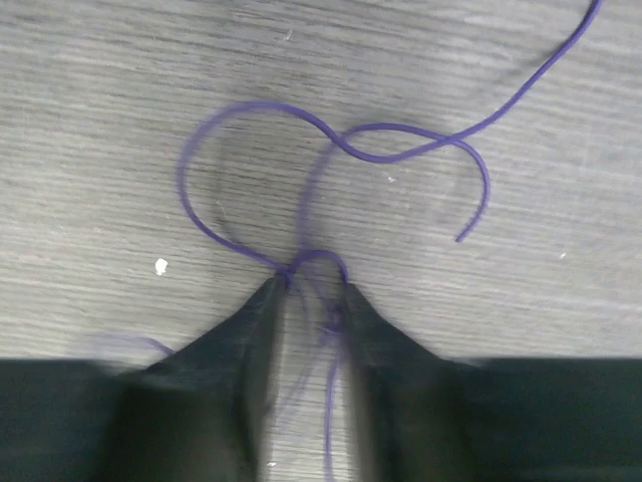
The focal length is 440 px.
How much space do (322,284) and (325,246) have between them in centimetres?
1.4

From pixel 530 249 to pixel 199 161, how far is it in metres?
0.117

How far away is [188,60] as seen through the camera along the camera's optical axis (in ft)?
0.412

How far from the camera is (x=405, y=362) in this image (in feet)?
0.265

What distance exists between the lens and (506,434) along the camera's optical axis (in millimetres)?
32

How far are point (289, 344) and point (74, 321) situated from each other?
0.076 metres

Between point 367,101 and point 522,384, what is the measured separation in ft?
0.370

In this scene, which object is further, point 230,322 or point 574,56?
point 574,56

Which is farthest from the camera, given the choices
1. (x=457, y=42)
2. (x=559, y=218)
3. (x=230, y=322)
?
(x=559, y=218)

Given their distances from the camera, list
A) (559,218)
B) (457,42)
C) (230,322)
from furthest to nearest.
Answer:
(559,218)
(457,42)
(230,322)

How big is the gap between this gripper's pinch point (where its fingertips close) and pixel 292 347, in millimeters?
26

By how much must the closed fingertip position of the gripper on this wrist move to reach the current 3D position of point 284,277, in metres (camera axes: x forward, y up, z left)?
(0.002, 0.005, 0.008)

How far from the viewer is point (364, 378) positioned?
7.8 cm

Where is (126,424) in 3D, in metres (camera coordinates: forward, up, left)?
(0.038, -0.016, 0.017)

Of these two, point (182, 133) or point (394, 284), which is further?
point (394, 284)

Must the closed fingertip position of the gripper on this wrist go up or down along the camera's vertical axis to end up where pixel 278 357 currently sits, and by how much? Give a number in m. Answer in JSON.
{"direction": "down", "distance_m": 0.026}

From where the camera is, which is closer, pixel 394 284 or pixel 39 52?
pixel 39 52

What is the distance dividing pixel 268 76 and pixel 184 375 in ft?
0.301

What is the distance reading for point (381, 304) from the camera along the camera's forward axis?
0.157 meters

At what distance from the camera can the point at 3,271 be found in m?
0.143

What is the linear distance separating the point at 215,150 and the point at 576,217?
0.408 feet

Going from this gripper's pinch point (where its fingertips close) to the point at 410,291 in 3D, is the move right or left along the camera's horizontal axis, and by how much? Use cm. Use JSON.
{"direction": "right", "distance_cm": 3.6}

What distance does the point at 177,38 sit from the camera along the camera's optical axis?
12.3cm

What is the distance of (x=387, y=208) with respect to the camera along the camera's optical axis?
0.475 ft

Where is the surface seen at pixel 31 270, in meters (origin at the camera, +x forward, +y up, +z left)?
(0.144, -0.010, 0.097)

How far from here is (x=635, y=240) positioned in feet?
0.509

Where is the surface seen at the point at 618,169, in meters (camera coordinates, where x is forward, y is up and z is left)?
(0.146, 0.024, -0.100)
